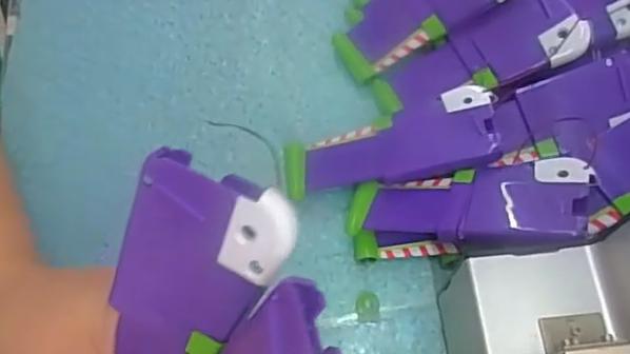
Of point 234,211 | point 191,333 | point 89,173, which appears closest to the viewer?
point 234,211

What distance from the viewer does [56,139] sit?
0.38 metres

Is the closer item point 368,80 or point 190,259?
point 190,259

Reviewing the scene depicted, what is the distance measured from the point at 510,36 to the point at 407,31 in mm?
59

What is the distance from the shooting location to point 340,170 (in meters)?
0.35

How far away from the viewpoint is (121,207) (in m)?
0.36

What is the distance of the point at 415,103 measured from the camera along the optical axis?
352 millimetres

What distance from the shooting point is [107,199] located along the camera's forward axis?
0.36m

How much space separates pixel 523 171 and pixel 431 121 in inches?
2.34

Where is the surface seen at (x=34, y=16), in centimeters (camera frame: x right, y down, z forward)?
(-18.9, -10.8, 41.3)

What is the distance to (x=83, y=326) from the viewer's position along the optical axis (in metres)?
0.22

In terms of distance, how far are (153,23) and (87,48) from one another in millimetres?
46

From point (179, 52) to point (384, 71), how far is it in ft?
0.45

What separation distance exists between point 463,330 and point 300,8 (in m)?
0.23

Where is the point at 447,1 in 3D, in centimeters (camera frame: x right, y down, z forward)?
(7.7, -10.2, 35.7)

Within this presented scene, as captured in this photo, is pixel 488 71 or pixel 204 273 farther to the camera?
pixel 488 71

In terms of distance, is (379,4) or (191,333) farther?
(379,4)

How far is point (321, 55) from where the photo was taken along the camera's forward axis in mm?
389

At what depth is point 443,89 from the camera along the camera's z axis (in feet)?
1.15

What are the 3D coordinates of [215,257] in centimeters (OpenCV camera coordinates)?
(-3.1, 2.5, 19.2)

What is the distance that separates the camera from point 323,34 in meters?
0.39

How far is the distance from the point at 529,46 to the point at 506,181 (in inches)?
3.41

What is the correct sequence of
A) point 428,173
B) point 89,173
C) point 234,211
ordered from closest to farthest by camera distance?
point 234,211 → point 428,173 → point 89,173
